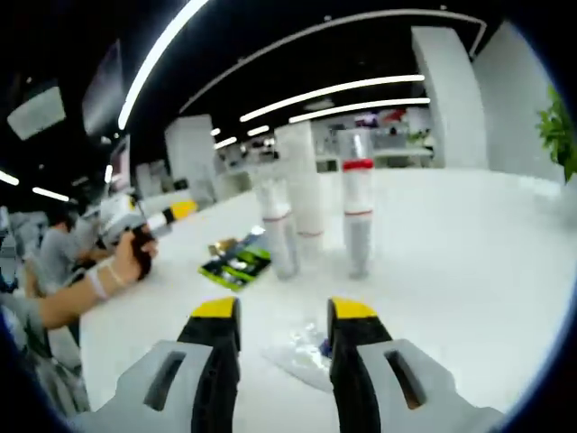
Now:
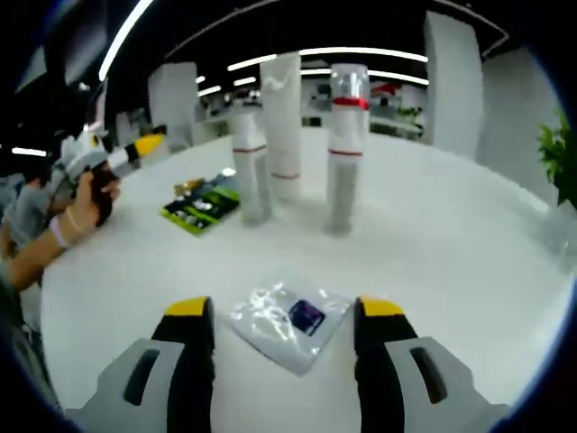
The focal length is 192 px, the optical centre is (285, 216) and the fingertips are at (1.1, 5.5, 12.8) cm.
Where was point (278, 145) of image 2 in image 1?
[301, 208]
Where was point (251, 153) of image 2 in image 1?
[280, 221]
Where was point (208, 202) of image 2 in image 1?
[243, 261]
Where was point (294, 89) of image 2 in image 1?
[308, 156]
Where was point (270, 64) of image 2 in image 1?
[284, 133]
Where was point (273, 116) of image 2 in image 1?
[293, 182]
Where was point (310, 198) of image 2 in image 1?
[334, 250]
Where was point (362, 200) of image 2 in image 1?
[380, 245]
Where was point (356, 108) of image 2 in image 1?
[363, 170]
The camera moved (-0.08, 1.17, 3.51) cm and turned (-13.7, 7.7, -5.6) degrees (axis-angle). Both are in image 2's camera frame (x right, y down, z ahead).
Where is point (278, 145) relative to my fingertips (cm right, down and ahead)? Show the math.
Match in image 1: (301, 208)
Lens distortion: too large to triangulate
Estimated depth ≈ 21.6 cm
Right of the camera ≈ -0.9 cm
Down from the camera ≈ -8.3 cm
Offset = (right, down, depth) - fingertips = (-0.9, -8.3, 21.6) - (1.1, 5.5, 12.8) = (-2.0, -13.8, 8.8) cm
Would the fingertips close on that exact spot? no
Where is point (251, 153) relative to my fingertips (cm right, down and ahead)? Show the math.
Match in image 1: (280, 221)
Lens distortion: too large to triangulate
Estimated depth ≈ 16.9 cm
Right of the camera ≈ -3.1 cm
Down from the camera ≈ -5.8 cm
Offset = (right, down, depth) - fingertips = (-3.1, -5.8, 16.9) - (1.1, 5.5, 12.8) = (-4.2, -11.3, 4.1) cm
Would the fingertips close on that exact spot? no
